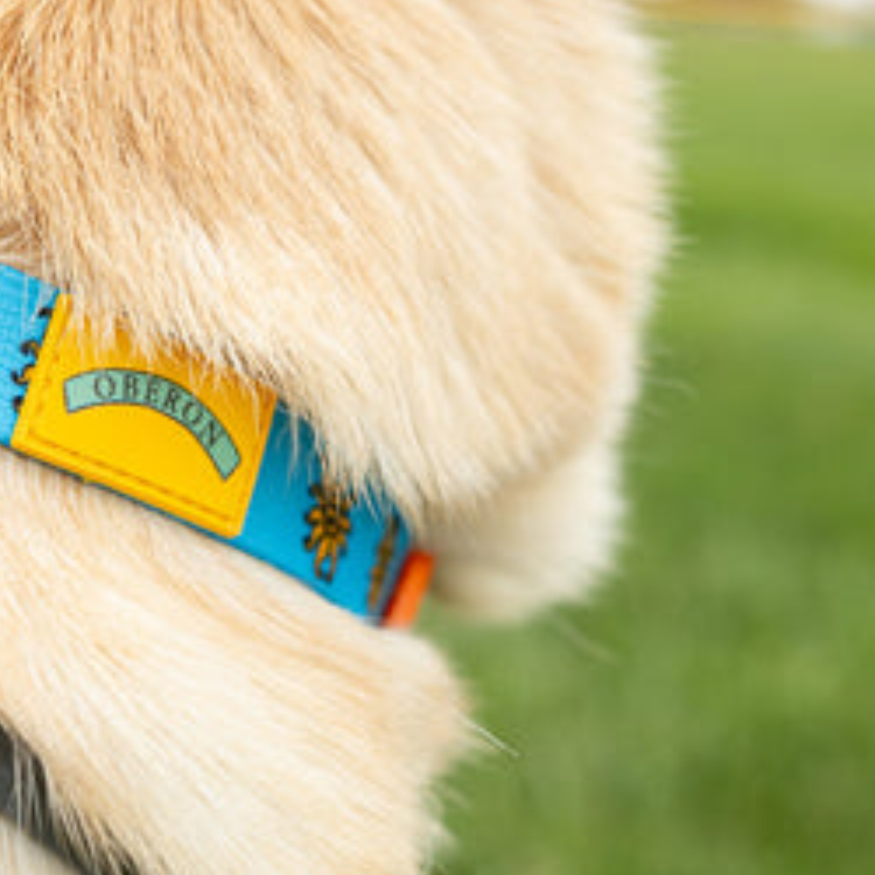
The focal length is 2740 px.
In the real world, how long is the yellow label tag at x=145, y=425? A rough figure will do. 35 millimeters
